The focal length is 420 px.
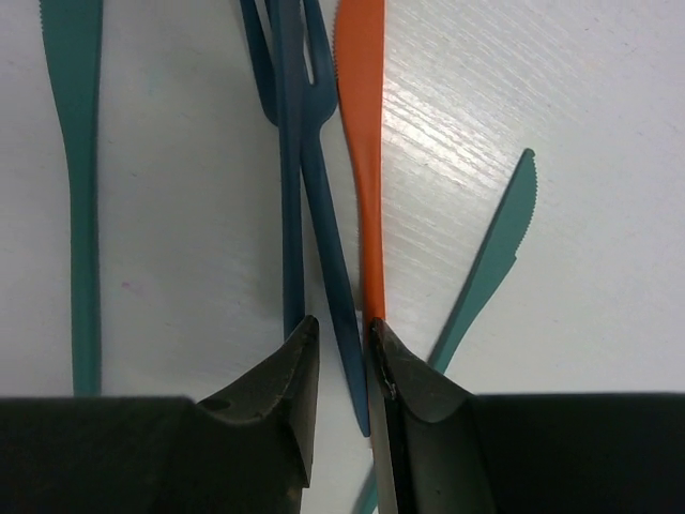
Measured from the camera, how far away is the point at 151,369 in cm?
15.9

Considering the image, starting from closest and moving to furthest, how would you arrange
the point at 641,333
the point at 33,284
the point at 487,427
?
the point at 487,427, the point at 33,284, the point at 641,333

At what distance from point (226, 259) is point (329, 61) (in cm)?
7.1

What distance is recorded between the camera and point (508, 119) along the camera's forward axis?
0.134 m

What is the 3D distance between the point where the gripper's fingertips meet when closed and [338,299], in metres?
0.009

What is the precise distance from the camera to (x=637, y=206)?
0.152m

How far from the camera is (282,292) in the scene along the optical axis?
15.1 cm

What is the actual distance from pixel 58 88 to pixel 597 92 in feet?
0.531

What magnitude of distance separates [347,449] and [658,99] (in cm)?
17.8

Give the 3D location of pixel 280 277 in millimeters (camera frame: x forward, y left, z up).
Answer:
(148, 23, -6)

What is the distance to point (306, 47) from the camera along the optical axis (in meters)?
0.119

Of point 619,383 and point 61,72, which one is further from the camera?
point 619,383

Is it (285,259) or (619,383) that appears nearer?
(285,259)

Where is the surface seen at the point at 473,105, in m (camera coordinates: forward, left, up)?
(0.131, -0.039, 0.048)

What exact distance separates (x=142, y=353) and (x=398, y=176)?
113mm

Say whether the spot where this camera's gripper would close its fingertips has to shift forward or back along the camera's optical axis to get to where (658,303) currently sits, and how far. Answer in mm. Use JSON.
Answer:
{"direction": "forward", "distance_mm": 23}

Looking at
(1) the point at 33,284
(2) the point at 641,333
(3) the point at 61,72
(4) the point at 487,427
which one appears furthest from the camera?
(2) the point at 641,333

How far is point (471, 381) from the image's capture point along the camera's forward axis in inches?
7.00

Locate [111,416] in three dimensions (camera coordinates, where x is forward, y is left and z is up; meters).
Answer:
(0.034, 0.019, -0.013)

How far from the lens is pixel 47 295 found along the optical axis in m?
0.142

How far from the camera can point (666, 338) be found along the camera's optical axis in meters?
0.180

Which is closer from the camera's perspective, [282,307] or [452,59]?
[452,59]

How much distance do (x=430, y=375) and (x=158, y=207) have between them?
0.321ft

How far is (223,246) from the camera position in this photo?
0.463 feet

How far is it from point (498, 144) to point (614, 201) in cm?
5.2

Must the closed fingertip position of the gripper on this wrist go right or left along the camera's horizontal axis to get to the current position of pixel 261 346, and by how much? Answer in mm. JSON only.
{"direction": "left", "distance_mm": 31}

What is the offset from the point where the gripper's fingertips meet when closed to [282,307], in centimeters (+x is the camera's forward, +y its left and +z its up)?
(0.5, 2.2, 0.6)
